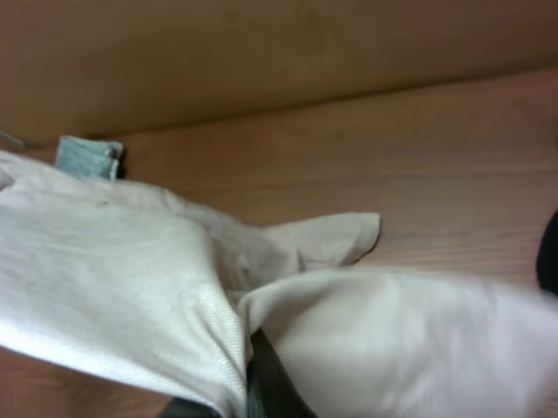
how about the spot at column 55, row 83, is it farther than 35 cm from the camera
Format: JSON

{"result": true}

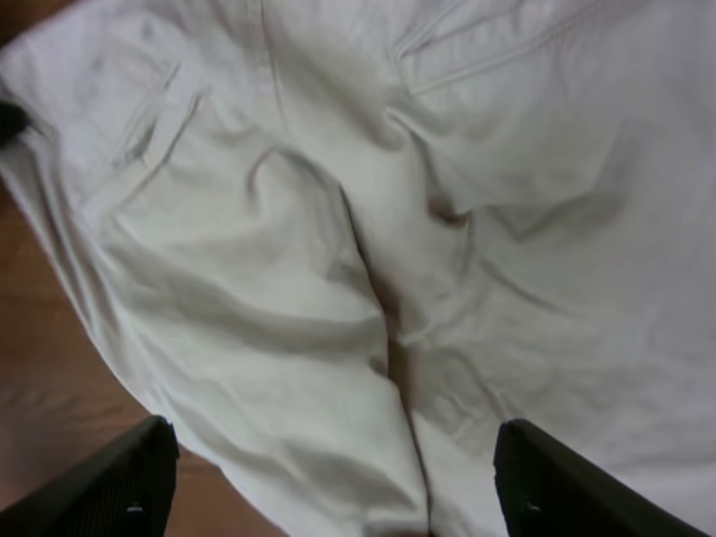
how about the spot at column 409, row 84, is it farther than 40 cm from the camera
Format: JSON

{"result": false}

